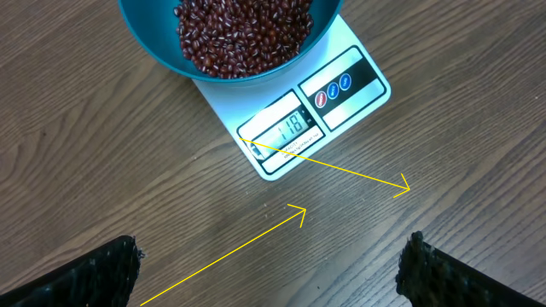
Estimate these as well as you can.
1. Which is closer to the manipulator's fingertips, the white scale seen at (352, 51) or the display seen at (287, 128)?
That's the display.
